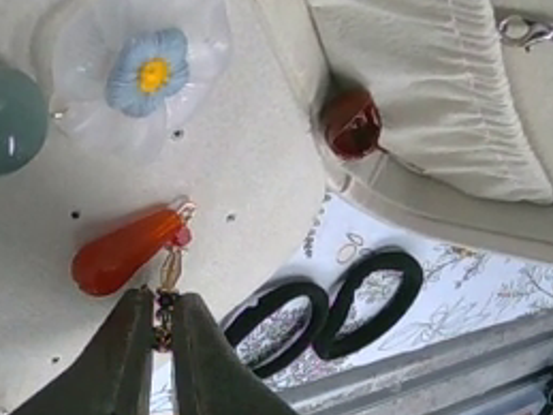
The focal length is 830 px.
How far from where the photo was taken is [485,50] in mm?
127

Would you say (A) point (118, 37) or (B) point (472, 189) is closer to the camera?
(A) point (118, 37)

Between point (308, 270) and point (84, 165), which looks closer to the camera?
point (84, 165)

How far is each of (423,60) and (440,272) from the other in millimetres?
168

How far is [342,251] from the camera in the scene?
250 mm

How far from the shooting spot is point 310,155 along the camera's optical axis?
0.15m

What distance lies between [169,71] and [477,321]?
25.2cm

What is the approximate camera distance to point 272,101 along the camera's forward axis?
0.14 metres

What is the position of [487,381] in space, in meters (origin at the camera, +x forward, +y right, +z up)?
(0.387, 0.094, -0.078)

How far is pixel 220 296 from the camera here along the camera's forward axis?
0.545 ft

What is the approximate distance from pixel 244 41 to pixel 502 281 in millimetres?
230

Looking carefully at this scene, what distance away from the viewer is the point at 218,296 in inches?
6.52

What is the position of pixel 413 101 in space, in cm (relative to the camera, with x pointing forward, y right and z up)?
(15.0, 2.4, 1.9)

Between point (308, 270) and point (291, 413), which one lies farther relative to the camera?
point (308, 270)

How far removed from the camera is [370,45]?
0.461 feet

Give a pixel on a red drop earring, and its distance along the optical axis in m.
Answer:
[131,251], 0.135 m

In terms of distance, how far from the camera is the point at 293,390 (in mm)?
281

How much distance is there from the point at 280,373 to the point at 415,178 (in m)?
0.12
